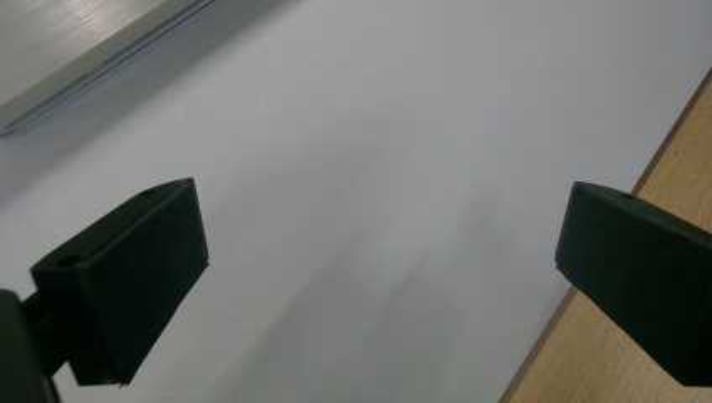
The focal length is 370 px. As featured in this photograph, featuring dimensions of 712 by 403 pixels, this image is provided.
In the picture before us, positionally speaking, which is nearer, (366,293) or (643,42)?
(366,293)

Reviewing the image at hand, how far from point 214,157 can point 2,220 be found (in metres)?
0.097

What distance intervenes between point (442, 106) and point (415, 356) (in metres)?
0.112

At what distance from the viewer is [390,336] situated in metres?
0.124

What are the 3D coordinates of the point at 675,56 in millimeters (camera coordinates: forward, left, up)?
(176, -155, 71)

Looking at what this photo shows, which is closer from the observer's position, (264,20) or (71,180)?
(71,180)

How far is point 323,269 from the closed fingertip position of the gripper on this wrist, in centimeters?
4.2

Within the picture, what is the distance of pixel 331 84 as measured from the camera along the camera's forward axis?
18.6cm

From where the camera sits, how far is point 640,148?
0.501 ft

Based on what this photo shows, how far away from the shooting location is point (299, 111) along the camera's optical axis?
0.586ft

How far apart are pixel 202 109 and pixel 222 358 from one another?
12.2 centimetres

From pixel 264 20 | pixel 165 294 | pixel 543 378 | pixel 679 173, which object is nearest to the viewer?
pixel 165 294

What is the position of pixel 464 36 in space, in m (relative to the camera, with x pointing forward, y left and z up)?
(0.195, -0.058, 0.089)

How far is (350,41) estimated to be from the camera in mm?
201

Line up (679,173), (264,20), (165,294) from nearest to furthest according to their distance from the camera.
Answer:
(165,294) < (679,173) < (264,20)

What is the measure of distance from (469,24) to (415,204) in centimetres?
11.7

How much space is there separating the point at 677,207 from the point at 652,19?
108 millimetres

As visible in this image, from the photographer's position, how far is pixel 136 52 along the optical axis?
8.34 inches

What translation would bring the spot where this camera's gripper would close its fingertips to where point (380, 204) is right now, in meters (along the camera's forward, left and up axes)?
(0.038, 0.000, 0.001)

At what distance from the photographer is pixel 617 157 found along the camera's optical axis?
0.151 meters

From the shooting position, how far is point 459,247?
138 mm

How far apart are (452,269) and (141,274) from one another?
0.100 meters

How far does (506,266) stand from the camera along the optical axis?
133 millimetres

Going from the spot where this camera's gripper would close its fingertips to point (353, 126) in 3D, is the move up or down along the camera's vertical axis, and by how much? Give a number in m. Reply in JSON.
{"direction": "up", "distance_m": 0.037}

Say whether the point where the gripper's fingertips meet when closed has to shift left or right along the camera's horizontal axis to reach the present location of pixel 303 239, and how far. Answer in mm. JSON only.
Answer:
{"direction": "left", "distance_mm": 31}

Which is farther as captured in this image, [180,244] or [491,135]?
[491,135]

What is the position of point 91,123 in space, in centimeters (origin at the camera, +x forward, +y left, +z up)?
(18.7, 13.7, 4.1)
